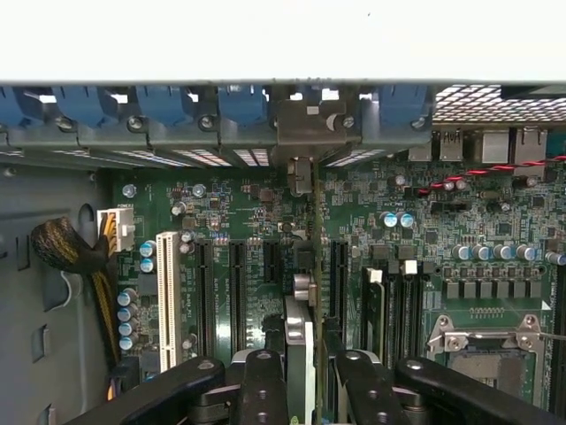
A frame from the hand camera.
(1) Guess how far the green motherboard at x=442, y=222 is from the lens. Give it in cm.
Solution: 21.3 centimetres
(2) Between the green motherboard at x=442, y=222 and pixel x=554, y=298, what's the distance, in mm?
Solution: 88 millimetres
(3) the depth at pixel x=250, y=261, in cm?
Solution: 21.2 centimetres
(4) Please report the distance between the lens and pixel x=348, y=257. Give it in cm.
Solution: 21.1 centimetres
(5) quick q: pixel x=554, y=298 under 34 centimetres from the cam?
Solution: Yep
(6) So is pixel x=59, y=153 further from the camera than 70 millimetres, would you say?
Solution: Yep
